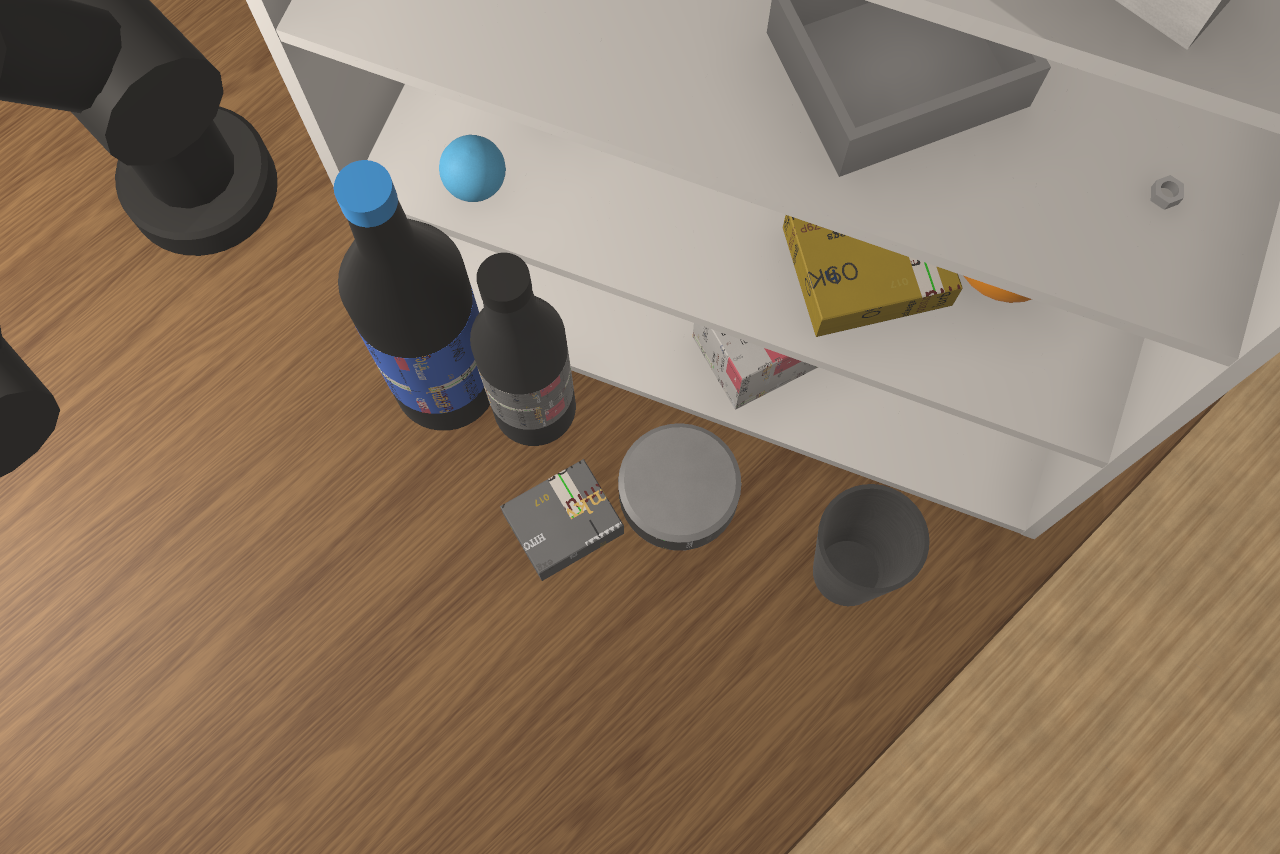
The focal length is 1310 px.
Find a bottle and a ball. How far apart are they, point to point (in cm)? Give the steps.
Bottle: at (409, 302), depth ~ 75.5 cm
Ball: at (472, 168), depth ~ 77.0 cm
Difference across the image ~ 8.7 cm
Depth difference = 77.0 - 75.5 = 1.5 cm
Straight-line distance = sqrt(difference across the image**2 + depth difference**2) = sqrt(8.7**2 + 1.5**2) = 8.8 cm
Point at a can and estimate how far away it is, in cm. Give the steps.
Position in the image: (679, 486)
Edge pixels: (679, 424), (679, 550)
Size in the image = 550 - 424 = 126 px
Physical size ~ 8.8 cm
Depth = focal length * physical size / size in the image = 1310 * 8.8 / 126 = 91.5 cm
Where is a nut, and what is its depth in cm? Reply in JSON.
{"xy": [1170, 185], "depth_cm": 61.3}
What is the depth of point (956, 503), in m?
0.924
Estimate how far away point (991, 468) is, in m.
0.932
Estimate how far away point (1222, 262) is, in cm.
60.5
